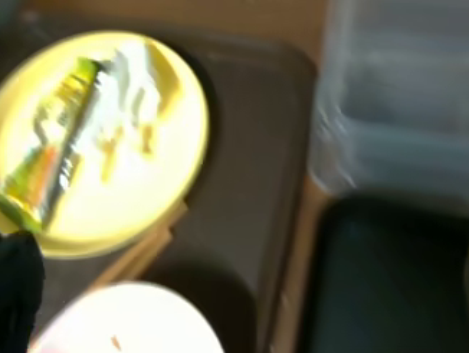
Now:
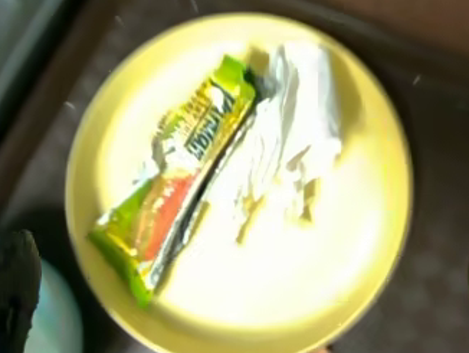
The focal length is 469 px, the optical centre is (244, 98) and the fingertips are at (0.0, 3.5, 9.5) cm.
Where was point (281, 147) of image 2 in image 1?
[120, 104]
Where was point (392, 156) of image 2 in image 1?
[194, 99]
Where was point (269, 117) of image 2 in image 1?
[110, 85]
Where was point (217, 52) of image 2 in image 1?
[74, 57]
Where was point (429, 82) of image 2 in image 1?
[218, 56]
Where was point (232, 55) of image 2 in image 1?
[84, 56]
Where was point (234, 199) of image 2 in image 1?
[94, 144]
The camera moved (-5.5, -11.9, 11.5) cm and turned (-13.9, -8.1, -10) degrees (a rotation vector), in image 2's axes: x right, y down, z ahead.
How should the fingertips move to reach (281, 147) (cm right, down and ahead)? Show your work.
Match in image 1: (120, 104)
Lens distortion: small
Without the rotation = (120, 104) rotated by (13.9, 8.1, 10) degrees = (197, -26)
Parallax in y = -26 − 147 = -173 px
Pixels from centre = -26 − 98 = -124 px
Depth = (focal length × move down − pixels from centre × move ahead) ÷ parallax = (469 × (-11.9) − (-124) × 11.5) ÷ (-173) = (-5581.1 − (-1426)) ÷ (-173) = -4155.1 ÷ (-173) = 24.0 cm
Right of the camera = (x − centre x) × depth ÷ focal length = (281 − 244) × 24.0 ÷ 469 = 1.9 cm
Down from the camera = (y − centre y) × depth ÷ focal length = (147 − 98) × 24.0 ÷ 469 = 2.5 cm
From the fingertips = (right, down, depth) − fingertips = (1.9, 2.5, 24.0) − (0.0, 3.5, 9.5) = (1.9, -1.0, 14.5) cm
Between the fingers? no
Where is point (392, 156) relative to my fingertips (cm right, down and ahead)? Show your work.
Match in image 1: (194, 99)
Lens distortion: small
Without the rotation = (194, 99) rotated by (13.9, 8.1, 10) degrees = (271, -19)
Parallax in y = -19 − 156 = -175 px
Pixels from centre = -19 − 98 = -117 px
Depth = (focal length × move down − pixels from centre × move ahead) ÷ parallax = (469 × (-11.9) − (-117) × 11.5) ÷ (-175) = (-5581.1 − (-1345.5)) ÷ (-175) = -4235.6 ÷ (-175) = 24.2 cm
Right of the camera = (x − centre x) × depth ÷ focal length = (392 − 244) × 24.2 ÷ 469 = 7.6 cm
Down from the camera = (y − centre y) × depth ÷ focal length = (156 − 98) × 24.2 ÷ 469 = 3.0 cm
From the fingertips = (right, down, depth) − fingertips = (7.6, 3.0, 24.2) − (0.0, 3.5, 9.5) = (7.6, -0.5, 14.7) cm
Between the fingers? no
